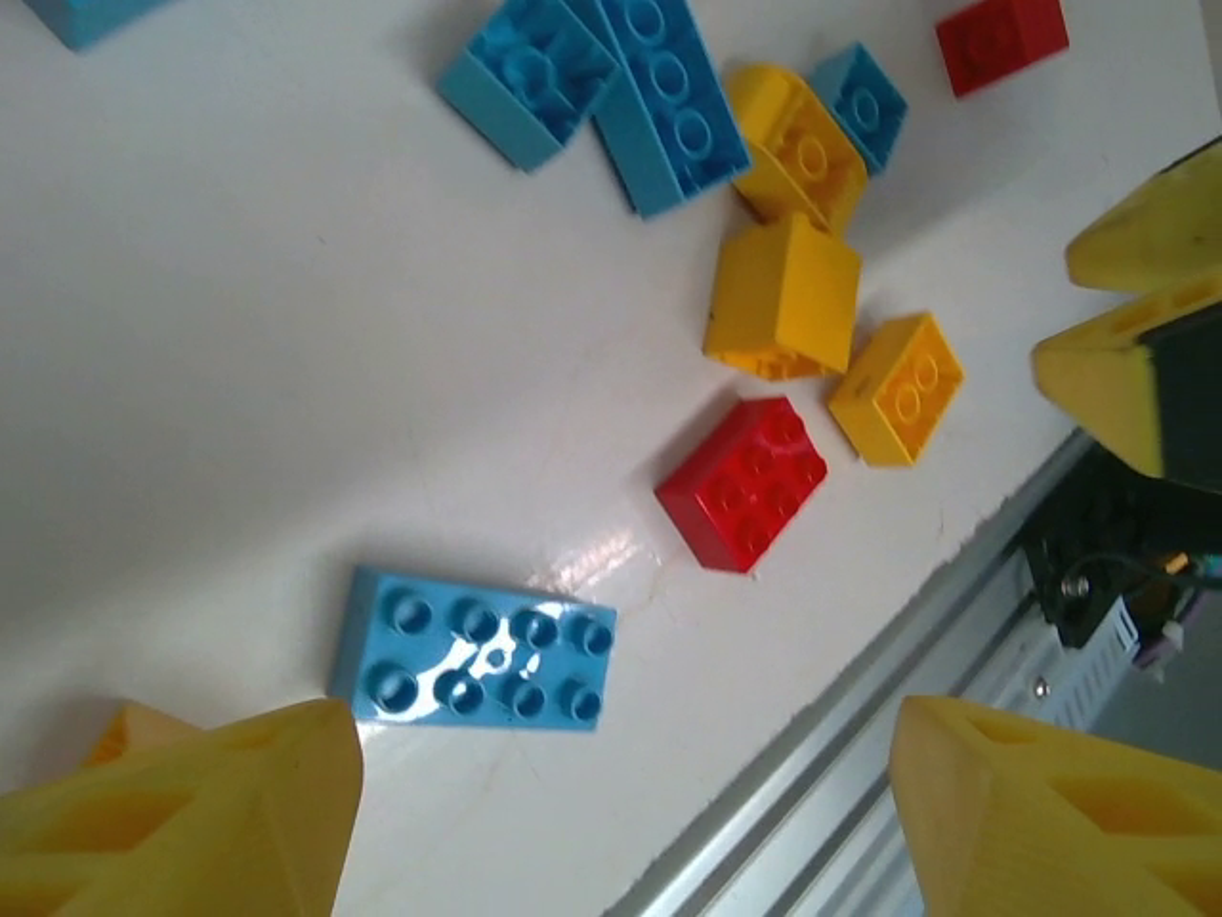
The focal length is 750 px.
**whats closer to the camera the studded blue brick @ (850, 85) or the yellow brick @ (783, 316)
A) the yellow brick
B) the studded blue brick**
A)

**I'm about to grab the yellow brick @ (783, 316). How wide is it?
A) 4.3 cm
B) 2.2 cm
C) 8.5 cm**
A)

